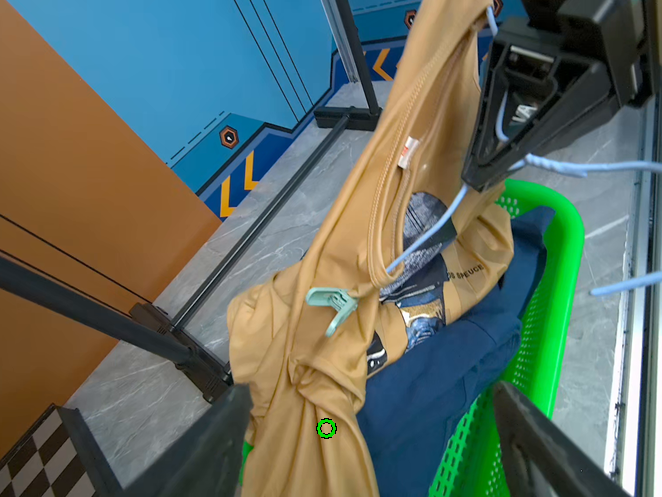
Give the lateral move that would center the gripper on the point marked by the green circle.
Left 3.6 centimetres

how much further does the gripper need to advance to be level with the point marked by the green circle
7.3 centimetres

